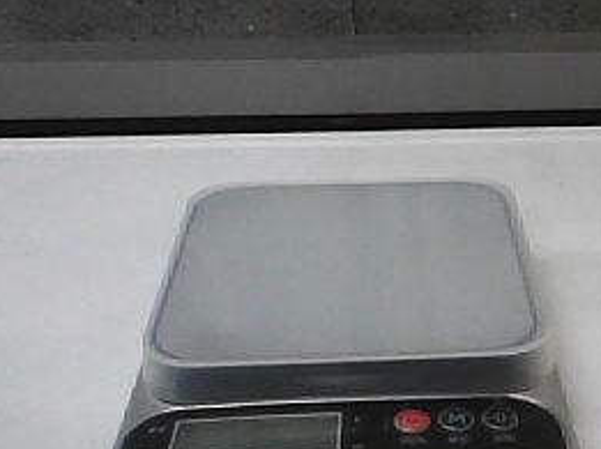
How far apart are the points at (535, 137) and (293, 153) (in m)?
0.138
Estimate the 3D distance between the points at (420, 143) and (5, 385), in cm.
28.6
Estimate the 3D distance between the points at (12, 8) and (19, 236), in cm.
16.1
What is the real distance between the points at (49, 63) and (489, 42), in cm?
25.7
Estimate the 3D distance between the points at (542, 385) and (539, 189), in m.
0.215
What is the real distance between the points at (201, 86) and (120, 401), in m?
0.292
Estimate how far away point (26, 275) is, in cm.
50.7
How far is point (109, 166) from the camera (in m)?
0.614
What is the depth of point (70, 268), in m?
0.509
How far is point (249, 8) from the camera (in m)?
0.630
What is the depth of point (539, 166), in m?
0.609
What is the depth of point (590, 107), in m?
0.676
